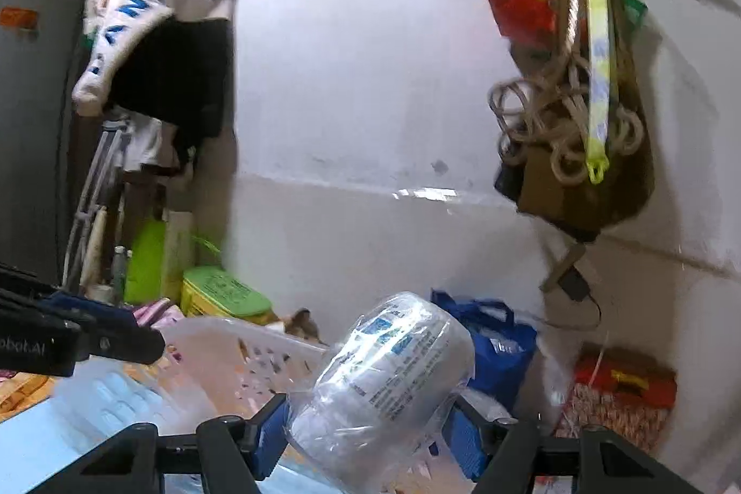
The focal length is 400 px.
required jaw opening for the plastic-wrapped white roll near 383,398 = 40 millimeters
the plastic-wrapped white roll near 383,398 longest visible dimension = 63 millimeters
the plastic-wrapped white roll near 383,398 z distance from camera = 117 millimeters
